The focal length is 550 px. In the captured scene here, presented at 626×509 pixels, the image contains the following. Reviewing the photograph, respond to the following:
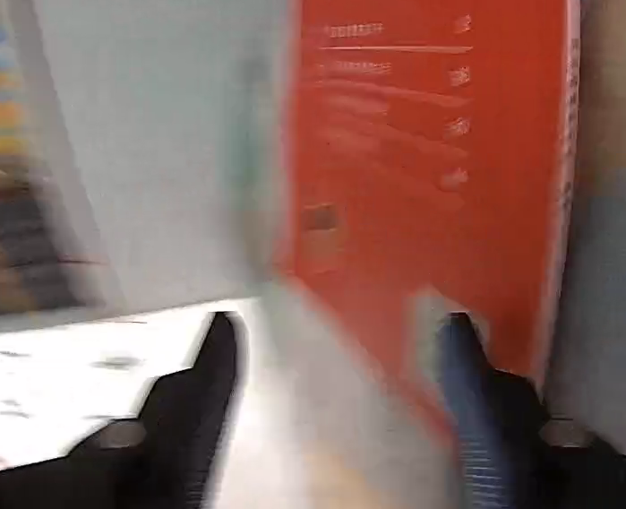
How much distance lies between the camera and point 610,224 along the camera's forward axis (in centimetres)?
11.0

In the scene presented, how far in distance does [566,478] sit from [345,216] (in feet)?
0.53

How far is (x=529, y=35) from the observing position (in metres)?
0.10

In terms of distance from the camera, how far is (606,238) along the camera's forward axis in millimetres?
112

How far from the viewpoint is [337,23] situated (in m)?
0.20

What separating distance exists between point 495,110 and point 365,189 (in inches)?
3.22

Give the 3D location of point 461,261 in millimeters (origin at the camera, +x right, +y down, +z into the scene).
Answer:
(40, 2, 147)

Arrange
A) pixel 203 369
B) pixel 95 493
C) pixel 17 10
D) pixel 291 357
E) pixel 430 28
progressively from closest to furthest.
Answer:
1. pixel 95 493
2. pixel 203 369
3. pixel 430 28
4. pixel 17 10
5. pixel 291 357

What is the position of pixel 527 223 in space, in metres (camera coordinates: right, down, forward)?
(0.048, -0.006, 0.118)

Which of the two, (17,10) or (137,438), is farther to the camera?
(17,10)

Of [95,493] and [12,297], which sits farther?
[12,297]

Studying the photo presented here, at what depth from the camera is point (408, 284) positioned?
179mm

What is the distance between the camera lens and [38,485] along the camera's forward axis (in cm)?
7.2

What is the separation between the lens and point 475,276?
142mm

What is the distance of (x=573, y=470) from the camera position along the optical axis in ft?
0.24

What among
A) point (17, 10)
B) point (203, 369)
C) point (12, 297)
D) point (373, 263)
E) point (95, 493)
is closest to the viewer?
point (95, 493)

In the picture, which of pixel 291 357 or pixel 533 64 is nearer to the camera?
pixel 533 64

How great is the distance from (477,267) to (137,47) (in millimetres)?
293

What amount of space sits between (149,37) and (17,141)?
0.17 meters

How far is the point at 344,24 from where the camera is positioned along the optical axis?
19.1 centimetres

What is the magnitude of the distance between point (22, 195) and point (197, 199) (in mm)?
170

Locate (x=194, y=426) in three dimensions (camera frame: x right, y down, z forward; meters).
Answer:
(-0.020, 0.029, 0.088)

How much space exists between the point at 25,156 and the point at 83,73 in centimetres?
13.7
